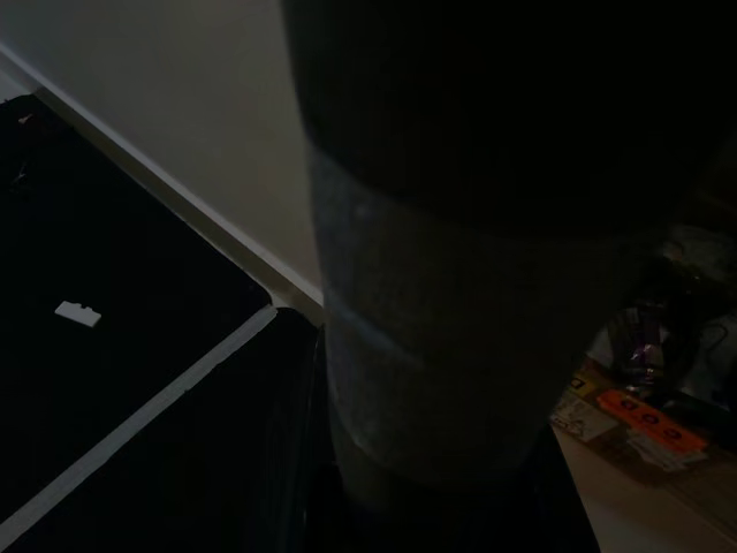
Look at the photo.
Of the dark blurred cylinder at pixel column 461, row 288 and the surface at column 89, row 96, the one in front from the camera's view is the dark blurred cylinder at pixel column 461, row 288.
In terms of distance to the camera, between the surface at column 647, row 426 and the surface at column 302, row 423 the larger belongs to the surface at column 647, row 426.
Between the surface at column 68, row 110 and the surface at column 98, row 432, the one lying at greater depth is the surface at column 68, row 110.
The additional distance from the camera to the surface at column 73, row 460, beyond the surface at column 401, row 143, is 23 inches.
